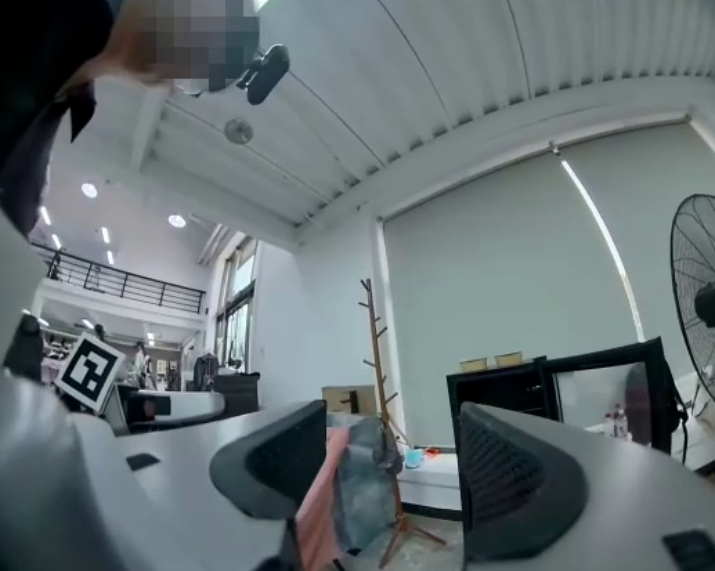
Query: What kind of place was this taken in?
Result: It was taken indoors, in a large, high-ceilinged room that looks like a workshop or office.
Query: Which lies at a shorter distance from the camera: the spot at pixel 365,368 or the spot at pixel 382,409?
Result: the spot at pixel 382,409
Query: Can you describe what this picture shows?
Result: A wide-angle view past two dark gripper jaws shows a bright white room with a wooden coat stand, a black-framed cabinet or screen, a large fan and a railed upper level.
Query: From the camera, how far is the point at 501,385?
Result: 0.59 metres
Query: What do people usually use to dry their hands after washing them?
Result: A towel
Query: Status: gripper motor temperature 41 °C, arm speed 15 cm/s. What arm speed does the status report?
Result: The arm speed is 15 cm/s.
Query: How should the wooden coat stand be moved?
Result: Hold the pole and keep it upright
